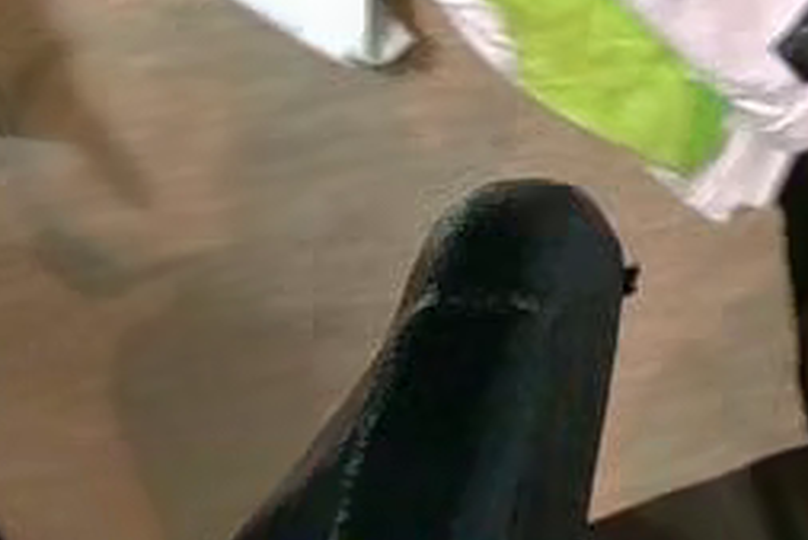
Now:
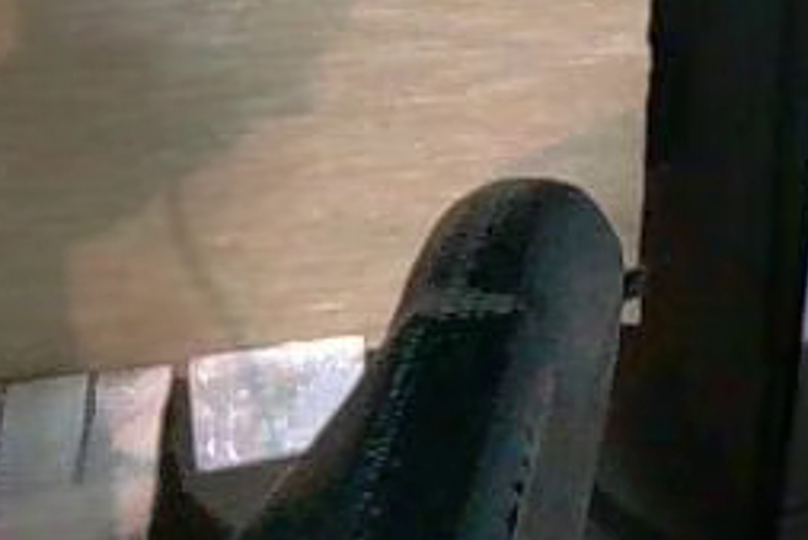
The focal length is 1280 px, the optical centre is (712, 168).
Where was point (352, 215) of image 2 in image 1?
hidden
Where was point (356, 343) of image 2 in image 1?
hidden
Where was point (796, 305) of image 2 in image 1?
out of view
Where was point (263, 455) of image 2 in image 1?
out of view
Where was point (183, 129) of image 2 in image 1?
[357, 378]
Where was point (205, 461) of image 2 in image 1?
out of view
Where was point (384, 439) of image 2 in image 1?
on the gripper
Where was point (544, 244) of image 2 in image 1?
on the gripper
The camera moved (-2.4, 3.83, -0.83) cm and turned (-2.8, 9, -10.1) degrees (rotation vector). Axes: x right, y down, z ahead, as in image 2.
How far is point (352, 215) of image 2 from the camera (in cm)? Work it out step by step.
In image 1: hidden, so can't triangulate
Depth by eye ≈ 49.3 cm
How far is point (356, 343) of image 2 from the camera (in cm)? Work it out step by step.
In image 1: hidden, so can't triangulate
Depth by eye ≈ 53.0 cm
